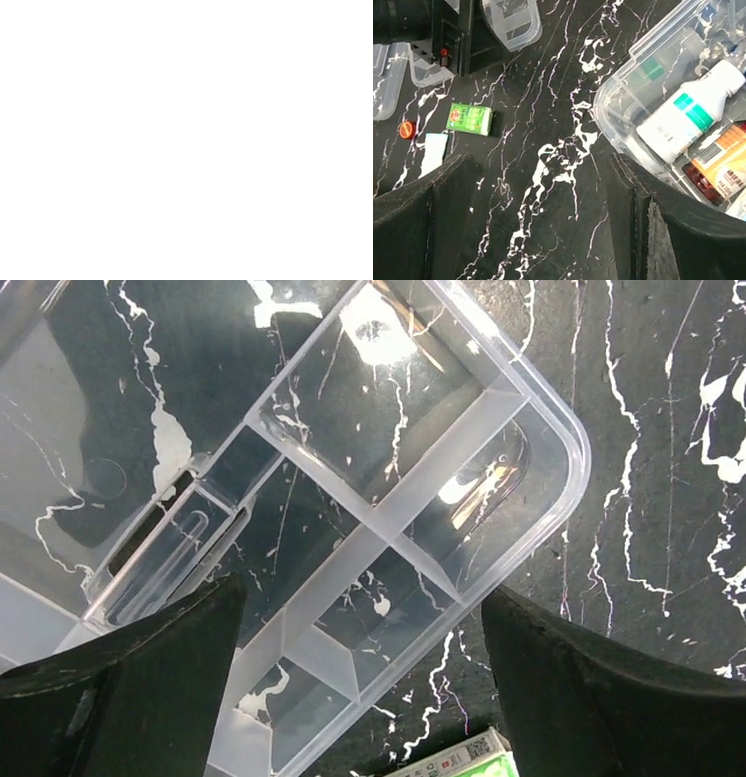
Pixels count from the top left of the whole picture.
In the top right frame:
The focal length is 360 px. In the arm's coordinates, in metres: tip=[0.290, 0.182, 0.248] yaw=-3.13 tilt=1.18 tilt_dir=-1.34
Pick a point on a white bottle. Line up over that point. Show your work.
White bottle: at (693, 111)
Spot straight below the gripper: (652, 186)
Offset right in the image ≈ 0.048 m
Offset up in the image ≈ 0.060 m
Image right, in the arm's axes = (cos(yaw), sin(yaw)) = (cos(-3.13), sin(-3.13)) = (-1.000, -0.012)
Image up, in the arm's axes = (-sin(yaw), cos(yaw)) = (0.012, -1.000)
Move = offset right × image right + offset up × image up = 0.048 × (-1.000, -0.012) + 0.060 × (0.012, -1.000) = (-0.047, -0.061) m
Goal = tip + move = (0.290, 0.182) + (-0.047, -0.061) = (0.243, 0.121) m
Distance to move = √((-0.047)² + (-0.061)²) = 0.077 m
Lined up before the move (within 0.02 m)? 0.077 ≥ 0.02, so no
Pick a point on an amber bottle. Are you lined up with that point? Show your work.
Amber bottle: at (739, 152)
Spot straight below the gripper: (652, 186)
Offset right in the image ≈ 0.079 m
Offset up in the image ≈ 0.022 m
Image right, in the arm's axes = (cos(yaw), sin(yaw)) = (cos(-3.13), sin(-3.13)) = (-1.000, -0.012)
Image up, in the arm's axes = (-sin(yaw), cos(yaw)) = (0.012, -1.000)
Move = offset right × image right + offset up × image up = 0.079 × (-1.000, -0.012) + 0.022 × (0.012, -1.000) = (-0.079, -0.023) m
Goal = tip + move = (0.290, 0.182) + (-0.079, -0.023) = (0.211, 0.159) m
Distance to move = √((-0.079)² + (-0.023)²) = 0.082 m
Lined up (within 0.02 m)? 0.082 ≥ 0.02, so no
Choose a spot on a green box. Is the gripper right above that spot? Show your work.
Green box: at (469, 119)
Spot straight below the gripper: (652, 186)
Offset right in the image ≈ -0.213 m
Offset up in the image ≈ 0.086 m
Image right, in the arm's axes = (cos(yaw), sin(yaw)) = (cos(-3.13), sin(-3.13)) = (-1.000, -0.012)
Image up, in the arm's axes = (-sin(yaw), cos(yaw)) = (0.012, -1.000)
Move = offset right × image right + offset up × image up = -0.213 × (-1.000, -0.012) + 0.086 × (0.012, -1.000) = (0.214, -0.083) m
Goal = tip + move = (0.290, 0.182) + (0.214, -0.083) = (0.504, 0.099) m
Distance to move = √(0.214² + (-0.083)²) = 0.230 m
Lined up (within 0.02 m)? 0.230 ≥ 0.02, so no
